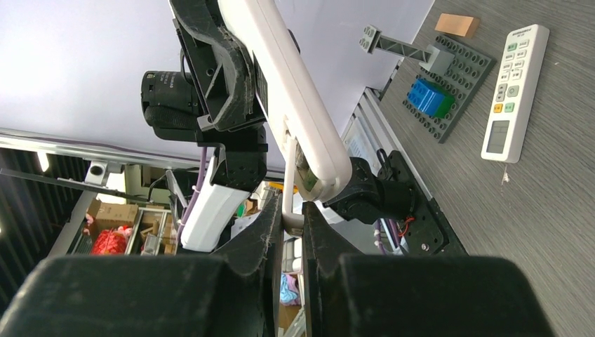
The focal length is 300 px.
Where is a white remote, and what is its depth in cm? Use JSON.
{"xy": [527, 38], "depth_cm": 32.5}
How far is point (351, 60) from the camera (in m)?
0.655
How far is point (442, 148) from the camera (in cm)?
45.1
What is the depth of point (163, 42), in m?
0.584
